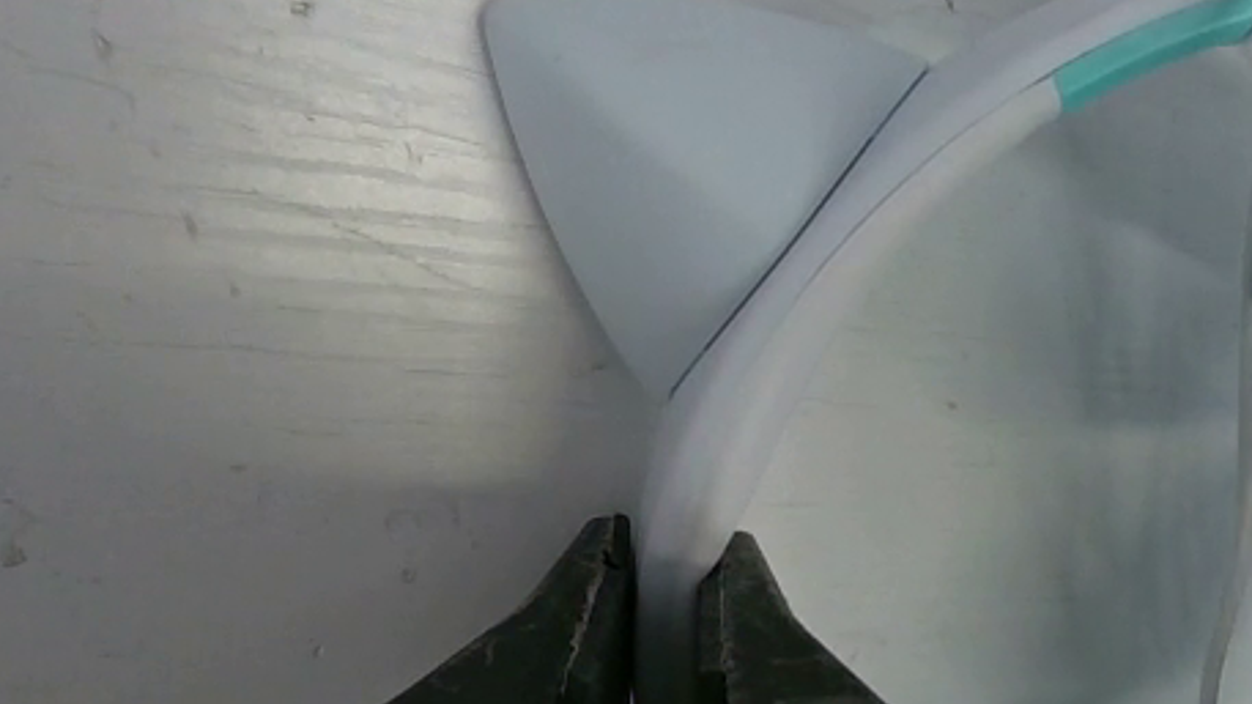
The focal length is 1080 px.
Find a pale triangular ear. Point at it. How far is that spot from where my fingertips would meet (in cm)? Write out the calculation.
Where the fingertips would meet: pixel (674, 550), depth ≈ 14.9 cm
Pale triangular ear: pixel (689, 130), depth ≈ 12.3 cm
Ahead = object depth − fingertip depth = 12.3 − 14.9 = -2.6 cm
Right of the fingertips ≈ 0.3 cm
Down from the fingertips ≈ -5.1 cm
Total distance = √(ahead² + right² + down²) = √((-2.6)² + 0.3² + (-5.1)²) = 5.7 cm
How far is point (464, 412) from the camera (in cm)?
13.7
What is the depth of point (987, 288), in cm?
17.4
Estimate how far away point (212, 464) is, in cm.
12.4
